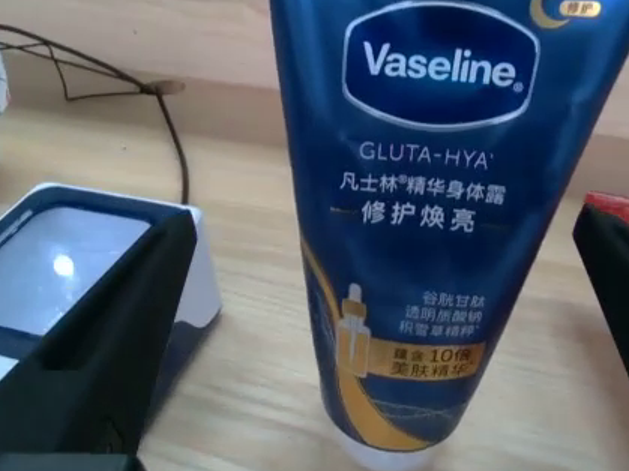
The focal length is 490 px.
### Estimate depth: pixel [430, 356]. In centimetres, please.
About 15.1 cm

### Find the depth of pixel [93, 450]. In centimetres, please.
About 7.4 cm

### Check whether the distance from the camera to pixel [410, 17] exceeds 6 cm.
Yes

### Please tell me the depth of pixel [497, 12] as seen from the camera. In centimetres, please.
About 9.4 cm

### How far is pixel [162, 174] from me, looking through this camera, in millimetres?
About 408 mm

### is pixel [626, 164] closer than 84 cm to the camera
Yes

